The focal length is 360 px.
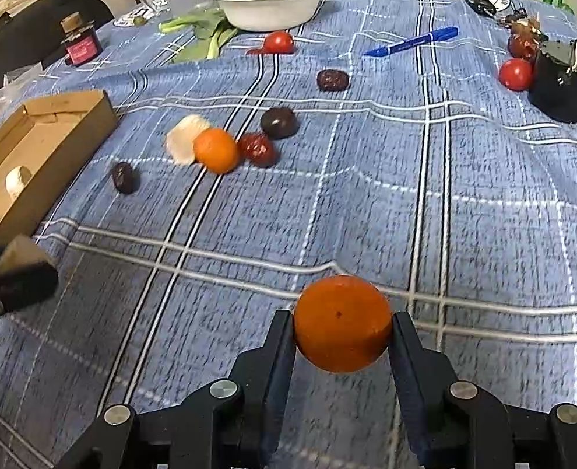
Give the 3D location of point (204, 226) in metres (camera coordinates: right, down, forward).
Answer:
(-0.053, -0.005, 0.220)

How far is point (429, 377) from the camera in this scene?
0.08m

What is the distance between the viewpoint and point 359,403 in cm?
14.2

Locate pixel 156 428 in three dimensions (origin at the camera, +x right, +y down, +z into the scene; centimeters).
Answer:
(-3.2, 4.5, 7.1)

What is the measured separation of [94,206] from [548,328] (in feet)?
1.02

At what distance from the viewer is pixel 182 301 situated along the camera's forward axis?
190 millimetres

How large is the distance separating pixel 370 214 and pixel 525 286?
96mm

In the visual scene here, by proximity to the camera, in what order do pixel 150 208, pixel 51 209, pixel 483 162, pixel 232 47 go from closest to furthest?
1. pixel 483 162
2. pixel 150 208
3. pixel 51 209
4. pixel 232 47

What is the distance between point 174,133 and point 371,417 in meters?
0.22

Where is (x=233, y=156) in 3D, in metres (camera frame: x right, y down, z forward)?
(-0.037, -0.052, 0.233)

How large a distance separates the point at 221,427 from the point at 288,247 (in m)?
0.13

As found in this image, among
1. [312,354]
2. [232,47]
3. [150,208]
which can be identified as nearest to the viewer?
[312,354]

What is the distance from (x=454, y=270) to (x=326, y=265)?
68 millimetres

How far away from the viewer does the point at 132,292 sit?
20.0 cm

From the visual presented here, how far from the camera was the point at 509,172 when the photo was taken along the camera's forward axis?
0.647ft

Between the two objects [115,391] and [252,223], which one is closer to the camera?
[115,391]

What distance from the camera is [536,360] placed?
13.1 centimetres

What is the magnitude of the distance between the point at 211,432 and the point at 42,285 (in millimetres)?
128

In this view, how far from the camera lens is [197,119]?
24.6 centimetres

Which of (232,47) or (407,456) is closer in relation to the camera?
(407,456)

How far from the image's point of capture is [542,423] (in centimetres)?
5.9

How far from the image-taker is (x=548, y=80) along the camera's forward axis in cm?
21.0
